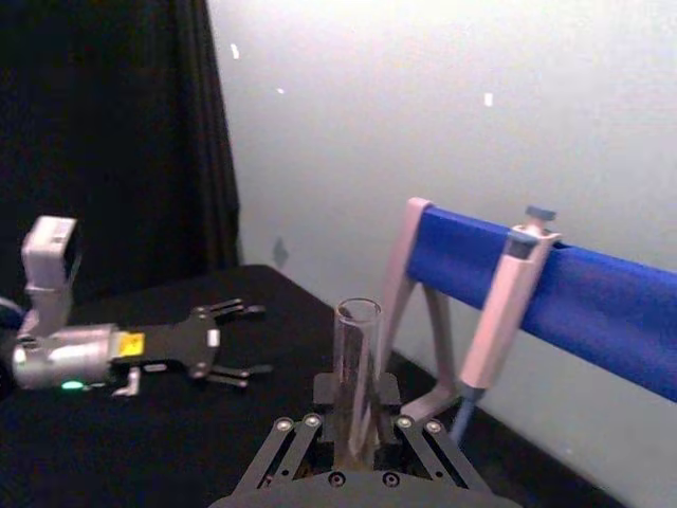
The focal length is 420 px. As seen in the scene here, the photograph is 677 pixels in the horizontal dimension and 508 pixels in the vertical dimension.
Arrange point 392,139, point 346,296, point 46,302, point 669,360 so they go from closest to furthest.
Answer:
point 669,360, point 46,302, point 392,139, point 346,296

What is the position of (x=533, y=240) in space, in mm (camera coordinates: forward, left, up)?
(273, -130, 9)

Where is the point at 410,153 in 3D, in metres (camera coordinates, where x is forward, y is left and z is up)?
(0.526, -0.094, 0.127)

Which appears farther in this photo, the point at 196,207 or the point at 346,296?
the point at 196,207

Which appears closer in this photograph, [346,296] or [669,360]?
[669,360]

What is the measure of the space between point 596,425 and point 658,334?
0.724 feet

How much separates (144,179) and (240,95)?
278 millimetres

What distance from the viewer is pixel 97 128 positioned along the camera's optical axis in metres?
0.831

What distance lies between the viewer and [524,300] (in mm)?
289

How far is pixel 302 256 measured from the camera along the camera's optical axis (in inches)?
32.25

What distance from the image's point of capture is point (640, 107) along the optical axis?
31.9 centimetres

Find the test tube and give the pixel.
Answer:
(358, 369)

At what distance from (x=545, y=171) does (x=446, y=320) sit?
0.183m

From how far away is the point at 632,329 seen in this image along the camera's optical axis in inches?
9.80

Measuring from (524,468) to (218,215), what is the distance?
2.612ft

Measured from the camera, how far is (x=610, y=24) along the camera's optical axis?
32.3 centimetres

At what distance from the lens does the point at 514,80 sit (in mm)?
394

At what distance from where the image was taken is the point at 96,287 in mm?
898
